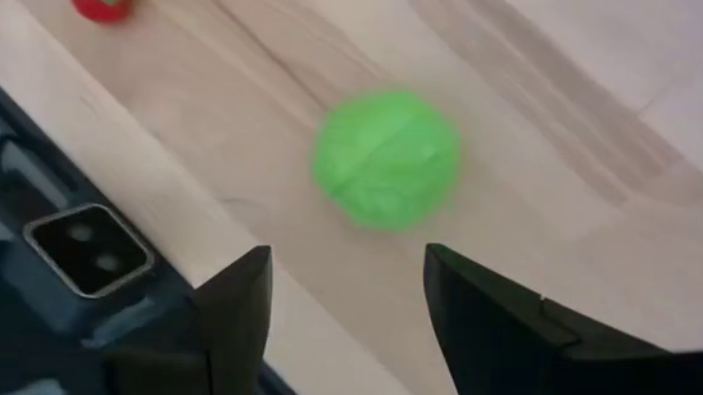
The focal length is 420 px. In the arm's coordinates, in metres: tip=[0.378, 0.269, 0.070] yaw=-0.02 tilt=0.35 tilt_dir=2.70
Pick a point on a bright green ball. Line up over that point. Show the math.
Bright green ball: at (386, 158)
Spot straight below the gripper: (369, 225)
Gap right in the picture ≈ 0.006 m
Gap up in the picture ≈ 0.024 m
Picture right, in the arm's axes = (cos(yaw), sin(yaw)) = (cos(-0.02), sin(-0.02)) = (1.000, -0.020)
Picture up, in the arm's axes = (-sin(yaw), cos(yaw)) = (0.020, 1.000)
Move = gap right * picture right + gap up * picture up = 0.006 * (1.000, -0.020) + 0.024 * (0.020, 1.000) = (0.006, 0.024) m
Target = tip + move = (0.378, 0.269) + (0.006, 0.024) = (0.384, 0.293) m
Distance to move = sqrt(0.006^2 + 0.024^2) = 0.025 m
Lined up already (within 0.02 m)? 0.025 >= 0.02, so no
